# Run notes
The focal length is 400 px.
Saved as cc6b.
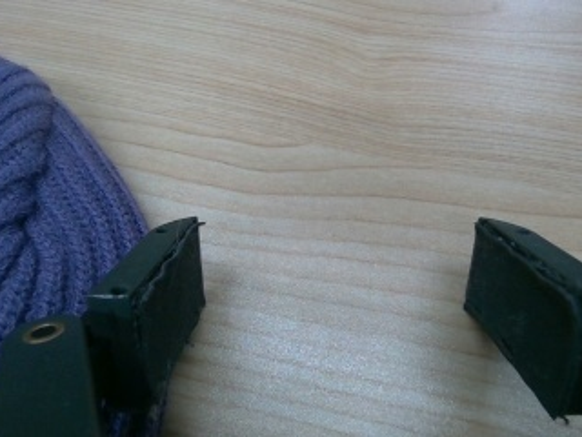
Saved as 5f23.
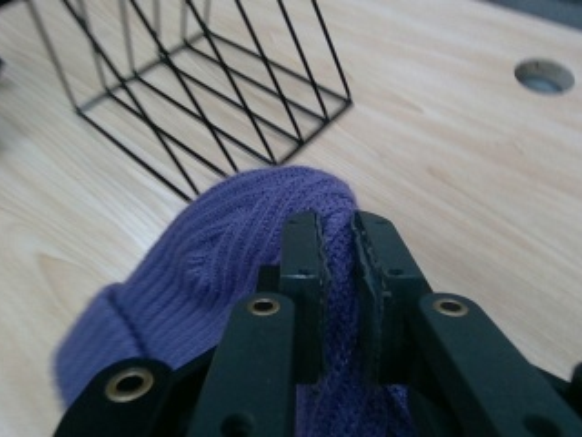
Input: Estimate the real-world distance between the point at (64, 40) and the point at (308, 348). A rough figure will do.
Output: About 49 cm apart.
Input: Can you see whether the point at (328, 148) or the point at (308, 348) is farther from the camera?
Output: The point at (328, 148) is the more distant one.
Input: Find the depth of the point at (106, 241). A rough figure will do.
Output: Somewhere near 28 cm.
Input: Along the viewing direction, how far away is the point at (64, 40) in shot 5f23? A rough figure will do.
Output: It's 43 cm away.
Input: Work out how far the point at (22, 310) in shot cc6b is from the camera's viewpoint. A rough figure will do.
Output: About 8 cm.
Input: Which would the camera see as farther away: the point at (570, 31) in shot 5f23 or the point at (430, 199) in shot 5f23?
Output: Looks like the point at (570, 31) in shot 5f23.
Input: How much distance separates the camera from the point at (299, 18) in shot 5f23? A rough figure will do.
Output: Depth: 42 cm.
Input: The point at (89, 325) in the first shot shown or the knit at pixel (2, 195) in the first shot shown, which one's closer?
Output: The point at (89, 325) in the first shot shown is in front.
